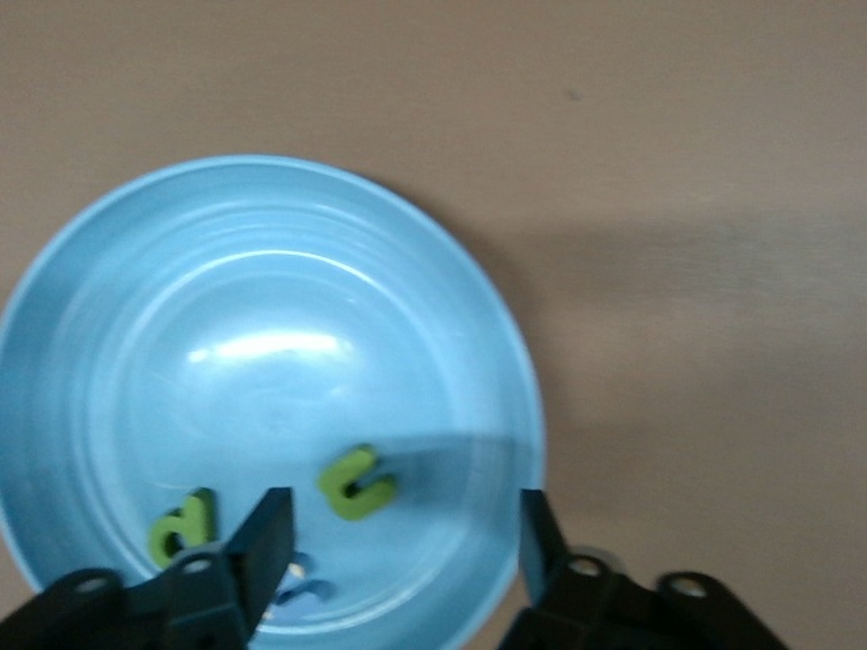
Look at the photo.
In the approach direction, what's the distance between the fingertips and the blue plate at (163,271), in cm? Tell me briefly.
Something like 4.1 cm.
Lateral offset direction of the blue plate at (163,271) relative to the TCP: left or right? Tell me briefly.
I'd say left.
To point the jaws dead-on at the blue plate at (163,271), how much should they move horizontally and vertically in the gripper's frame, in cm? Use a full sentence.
It's 9.4 cm left and 8.1 cm up in the gripper's frame.
